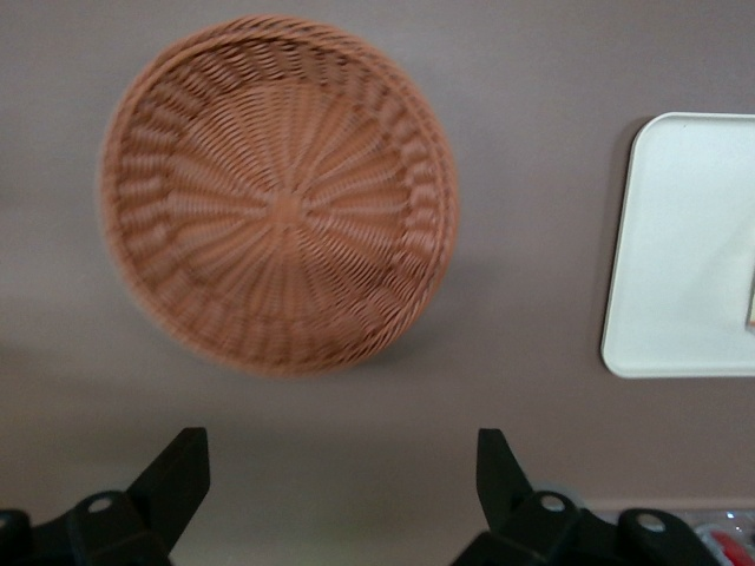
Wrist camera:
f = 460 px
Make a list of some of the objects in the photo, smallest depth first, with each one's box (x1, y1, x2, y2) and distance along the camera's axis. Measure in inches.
1. round wicker basket: [100, 17, 458, 375]; 16.2 in
2. white rectangular tray: [603, 113, 755, 377]; 18.7 in

